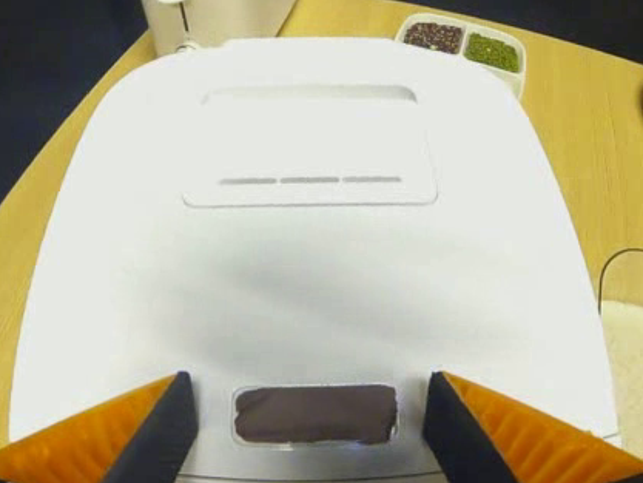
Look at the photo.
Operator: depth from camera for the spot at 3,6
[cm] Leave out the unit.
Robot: 51.7
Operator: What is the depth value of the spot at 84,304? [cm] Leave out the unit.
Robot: 16.6
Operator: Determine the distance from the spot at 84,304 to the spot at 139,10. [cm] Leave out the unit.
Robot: 77.4
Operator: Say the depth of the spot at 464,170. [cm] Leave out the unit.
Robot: 20.2
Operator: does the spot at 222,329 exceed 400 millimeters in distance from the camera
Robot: no
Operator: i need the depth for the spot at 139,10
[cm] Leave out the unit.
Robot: 72.8
